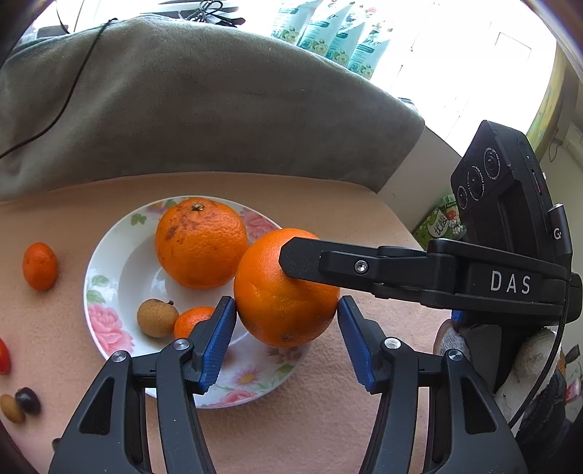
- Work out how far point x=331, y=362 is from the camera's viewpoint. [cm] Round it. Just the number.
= 16
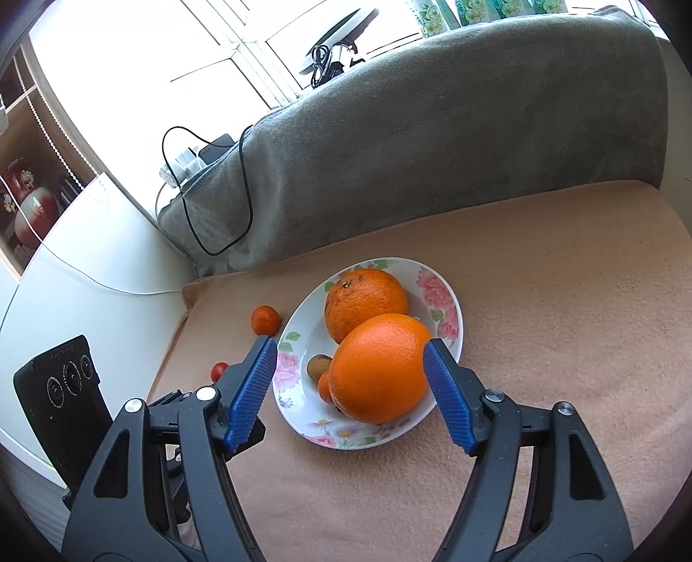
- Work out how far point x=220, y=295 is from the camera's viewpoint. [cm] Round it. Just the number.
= 49
